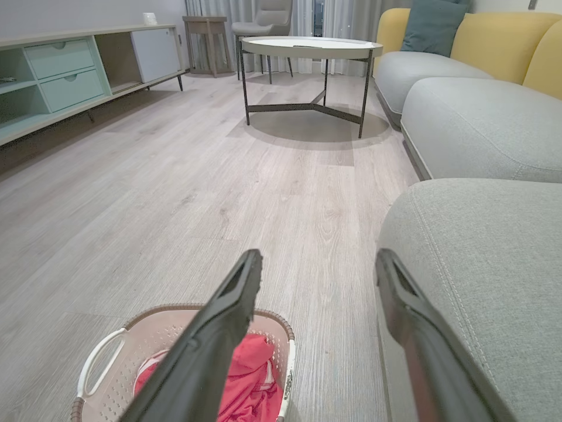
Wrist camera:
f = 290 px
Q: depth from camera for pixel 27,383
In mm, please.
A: 605mm
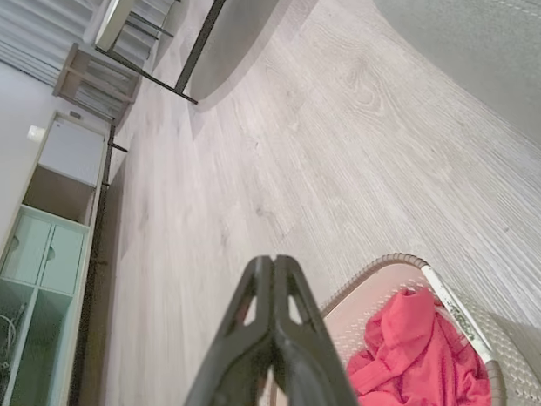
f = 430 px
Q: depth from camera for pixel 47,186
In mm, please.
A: 2290mm
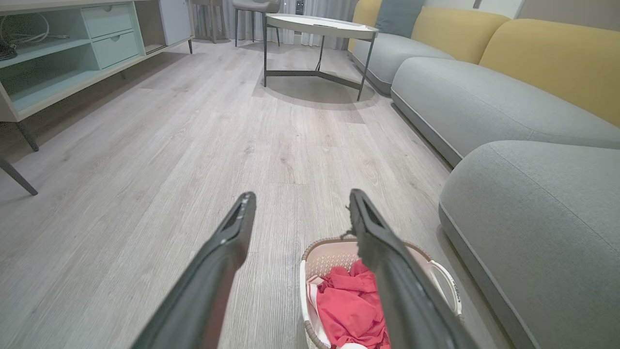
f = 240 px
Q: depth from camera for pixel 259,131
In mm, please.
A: 1226mm
